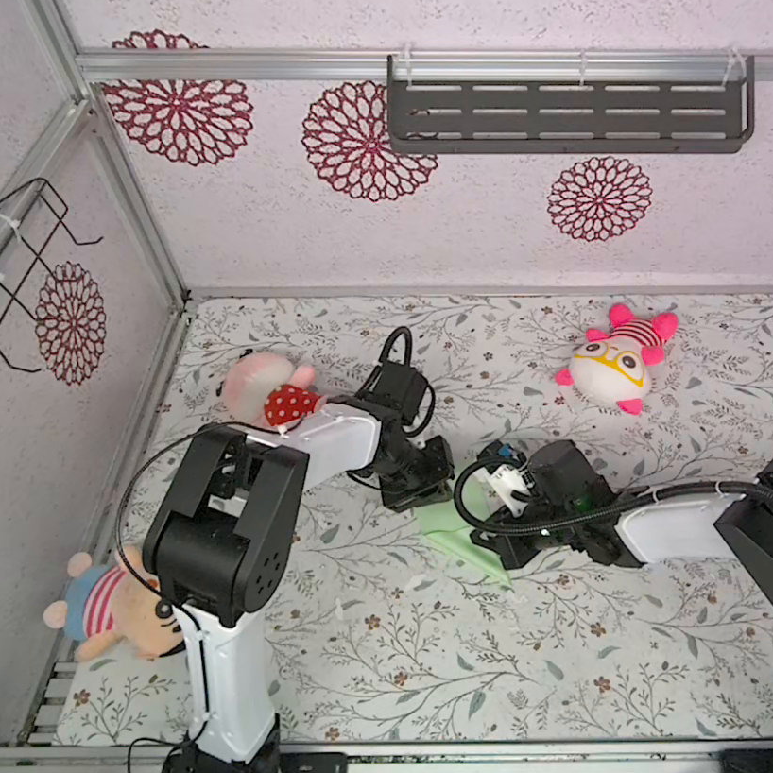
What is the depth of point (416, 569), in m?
0.921
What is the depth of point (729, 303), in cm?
122.7
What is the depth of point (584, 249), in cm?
123.3
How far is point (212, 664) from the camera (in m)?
0.574
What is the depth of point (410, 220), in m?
1.174
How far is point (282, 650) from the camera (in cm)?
85.2
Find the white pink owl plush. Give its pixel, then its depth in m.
(612, 369), 1.028 m
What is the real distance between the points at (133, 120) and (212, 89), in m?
0.136
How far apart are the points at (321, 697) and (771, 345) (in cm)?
86.6
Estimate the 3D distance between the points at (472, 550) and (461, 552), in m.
0.014
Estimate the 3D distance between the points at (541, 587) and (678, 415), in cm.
35.4
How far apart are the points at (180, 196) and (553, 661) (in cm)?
88.7
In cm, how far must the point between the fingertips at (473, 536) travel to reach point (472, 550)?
2.2
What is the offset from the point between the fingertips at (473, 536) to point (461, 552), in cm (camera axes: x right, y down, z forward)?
-1.6, 1.7, -1.8
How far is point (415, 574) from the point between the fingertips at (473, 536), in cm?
9.1
